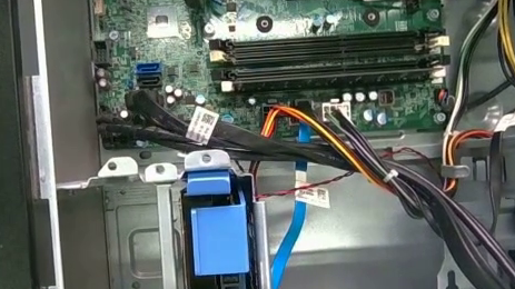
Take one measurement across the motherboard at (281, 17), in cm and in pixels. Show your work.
True span ~ 24.4 cm
Edges: (92, 17), (442, 17)
Apparent span = 442 - 92 = 350 px
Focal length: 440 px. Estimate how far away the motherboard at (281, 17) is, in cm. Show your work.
Depth = focal length * true span / apparent span = 440 * 24.4 / 350 = 30.7 cm
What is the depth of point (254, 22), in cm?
30.9
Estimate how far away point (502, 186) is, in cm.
25.3
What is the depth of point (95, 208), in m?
0.298
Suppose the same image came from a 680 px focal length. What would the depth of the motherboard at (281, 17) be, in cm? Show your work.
Depth = focal length * true span / apparent span = 680 * 24.4 / 350 = 47.4 cm
